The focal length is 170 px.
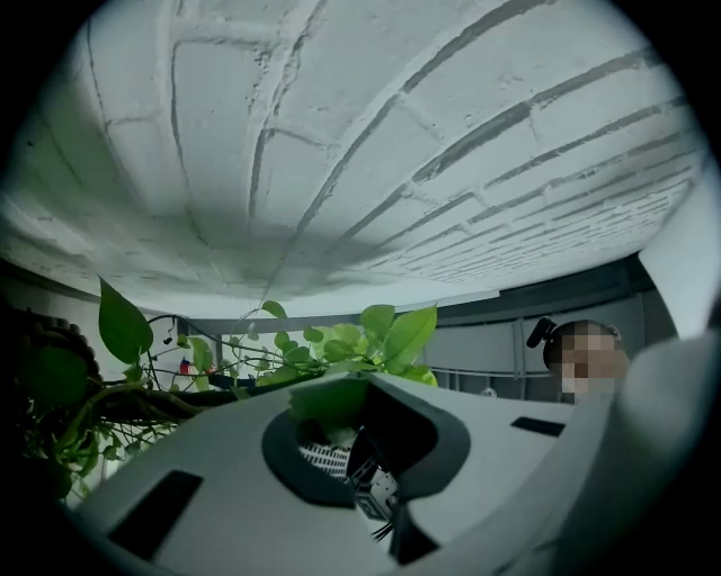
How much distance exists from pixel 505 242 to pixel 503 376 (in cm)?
211.1

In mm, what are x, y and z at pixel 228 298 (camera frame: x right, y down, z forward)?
(-577, 51, 644)

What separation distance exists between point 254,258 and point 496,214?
415mm

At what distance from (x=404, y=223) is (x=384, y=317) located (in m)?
0.395

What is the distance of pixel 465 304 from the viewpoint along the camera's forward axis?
7.448 feet

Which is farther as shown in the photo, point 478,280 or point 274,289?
point 478,280

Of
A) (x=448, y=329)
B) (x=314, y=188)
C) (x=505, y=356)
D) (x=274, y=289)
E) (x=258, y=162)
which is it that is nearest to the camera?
(x=258, y=162)

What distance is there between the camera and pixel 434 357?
91.75 inches

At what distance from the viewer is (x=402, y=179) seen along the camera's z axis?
0.479 ft

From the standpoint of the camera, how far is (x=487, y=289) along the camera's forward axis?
1.297 metres

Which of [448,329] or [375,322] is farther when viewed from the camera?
[448,329]

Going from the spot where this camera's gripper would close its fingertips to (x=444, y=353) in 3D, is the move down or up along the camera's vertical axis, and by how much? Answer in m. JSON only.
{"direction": "down", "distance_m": 0.903}

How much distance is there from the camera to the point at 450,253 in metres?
0.363

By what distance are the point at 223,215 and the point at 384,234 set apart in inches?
8.65

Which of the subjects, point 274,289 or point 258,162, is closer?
point 258,162

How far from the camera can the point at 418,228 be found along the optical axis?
0.245 meters

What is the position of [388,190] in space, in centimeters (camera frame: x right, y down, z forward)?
(3.0, -10.0, 16.1)

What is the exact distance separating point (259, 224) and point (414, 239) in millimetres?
236

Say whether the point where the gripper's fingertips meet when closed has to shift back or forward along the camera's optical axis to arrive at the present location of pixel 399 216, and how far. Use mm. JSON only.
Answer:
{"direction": "forward", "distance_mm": 100}

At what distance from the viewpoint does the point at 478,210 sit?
19.7 centimetres

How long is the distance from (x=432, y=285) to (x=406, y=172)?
0.729 metres

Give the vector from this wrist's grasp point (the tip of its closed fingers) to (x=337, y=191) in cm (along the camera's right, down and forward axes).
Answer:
(-2.9, -15.0, 4.8)

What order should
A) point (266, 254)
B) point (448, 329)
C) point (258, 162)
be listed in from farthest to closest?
point (448, 329), point (266, 254), point (258, 162)

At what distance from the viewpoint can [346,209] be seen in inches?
7.39

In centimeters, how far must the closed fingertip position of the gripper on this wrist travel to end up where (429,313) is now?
31.2

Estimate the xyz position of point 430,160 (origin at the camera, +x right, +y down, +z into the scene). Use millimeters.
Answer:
(63, -112, 122)

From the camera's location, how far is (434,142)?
0.104m
